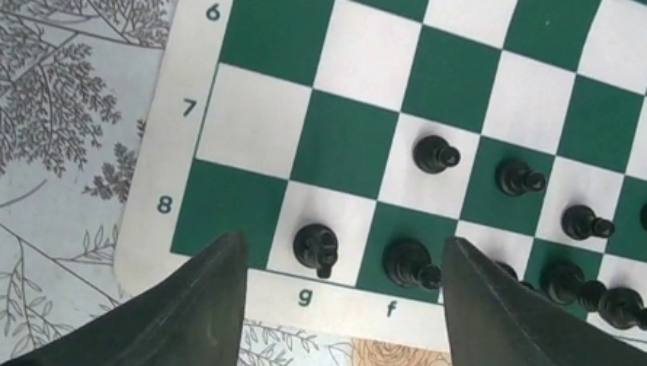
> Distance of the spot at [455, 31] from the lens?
The camera depth at the spot at [455, 31] is 25.3 cm.
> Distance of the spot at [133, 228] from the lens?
The camera depth at the spot at [133, 228] is 23.6 cm.
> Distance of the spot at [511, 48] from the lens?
The camera depth at the spot at [511, 48] is 25.9 cm.
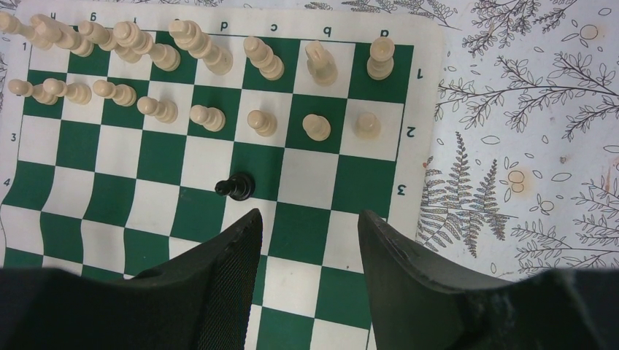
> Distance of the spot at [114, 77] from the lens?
The camera depth at the spot at [114, 77] is 23.9 cm.
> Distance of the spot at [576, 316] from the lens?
The camera depth at the spot at [576, 316] is 3.1 cm.
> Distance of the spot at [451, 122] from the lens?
The camera depth at the spot at [451, 122] is 19.7 cm.
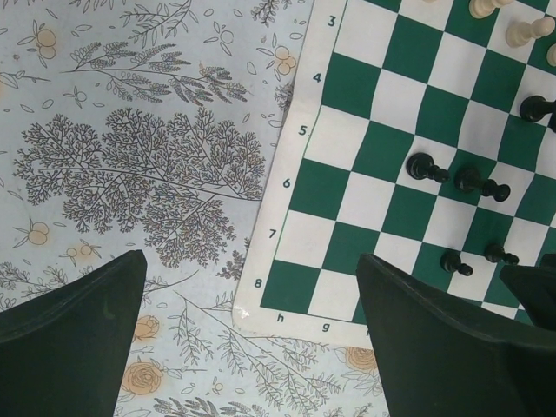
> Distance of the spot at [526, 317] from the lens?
The camera depth at the spot at [526, 317] is 33.0 cm.
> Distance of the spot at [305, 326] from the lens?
The camera depth at the spot at [305, 326] is 28.2 cm.
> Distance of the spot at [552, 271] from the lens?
The camera depth at the spot at [552, 271] is 23.4 cm.
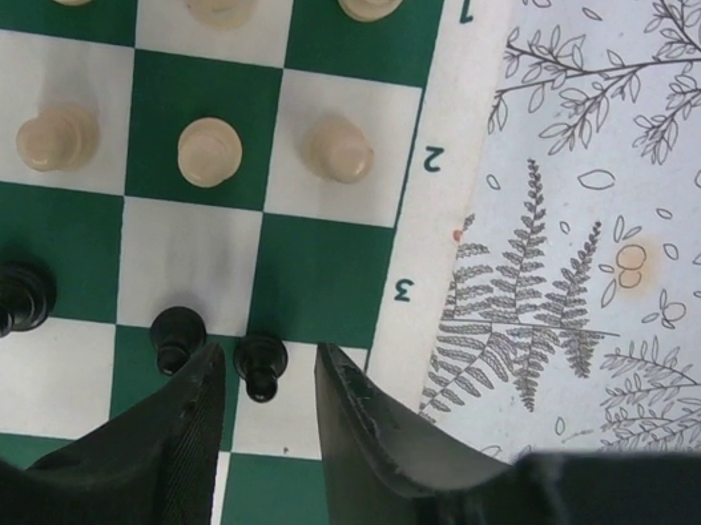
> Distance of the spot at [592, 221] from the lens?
The camera depth at the spot at [592, 221] is 17.4 cm.
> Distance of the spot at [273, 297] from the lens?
The camera depth at the spot at [273, 297] is 16.2 cm.
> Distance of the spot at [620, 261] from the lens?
The camera depth at the spot at [620, 261] is 17.9 cm.
